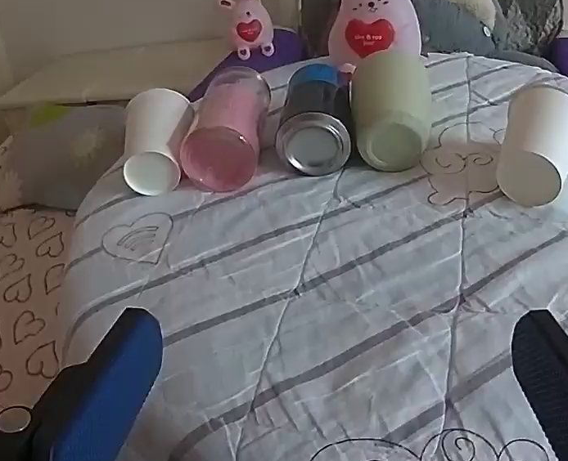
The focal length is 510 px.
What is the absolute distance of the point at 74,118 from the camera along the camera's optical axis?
1269 millimetres

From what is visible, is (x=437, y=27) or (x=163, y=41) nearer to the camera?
(x=437, y=27)

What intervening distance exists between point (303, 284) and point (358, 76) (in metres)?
0.215

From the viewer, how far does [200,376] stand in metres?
0.285

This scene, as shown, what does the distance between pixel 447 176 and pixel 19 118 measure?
1609 millimetres

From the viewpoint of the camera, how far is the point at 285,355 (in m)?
0.287

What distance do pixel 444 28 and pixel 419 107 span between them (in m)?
0.690

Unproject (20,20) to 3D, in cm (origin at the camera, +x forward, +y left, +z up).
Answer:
(173.2, 110.1, 81.6)

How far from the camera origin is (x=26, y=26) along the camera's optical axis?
1740 mm

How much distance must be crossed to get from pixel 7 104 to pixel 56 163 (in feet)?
1.801

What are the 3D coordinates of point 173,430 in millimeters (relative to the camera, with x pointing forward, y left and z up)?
(271, 65, -115)

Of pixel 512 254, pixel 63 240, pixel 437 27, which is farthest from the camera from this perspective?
pixel 63 240

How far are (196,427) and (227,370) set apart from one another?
3.9 centimetres

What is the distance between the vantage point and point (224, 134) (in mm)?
405

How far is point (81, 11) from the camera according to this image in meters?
1.629

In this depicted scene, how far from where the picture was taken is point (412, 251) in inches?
13.28

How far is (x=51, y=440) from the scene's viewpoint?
7.3 centimetres

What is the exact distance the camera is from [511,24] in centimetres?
100.6

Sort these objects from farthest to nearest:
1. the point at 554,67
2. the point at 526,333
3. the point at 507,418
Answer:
the point at 554,67 → the point at 507,418 → the point at 526,333

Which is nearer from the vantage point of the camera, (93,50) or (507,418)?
(507,418)

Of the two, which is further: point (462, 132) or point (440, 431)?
point (462, 132)

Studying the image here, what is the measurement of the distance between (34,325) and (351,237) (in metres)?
0.824

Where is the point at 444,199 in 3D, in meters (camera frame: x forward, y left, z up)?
(0.376, -0.123, 0.023)
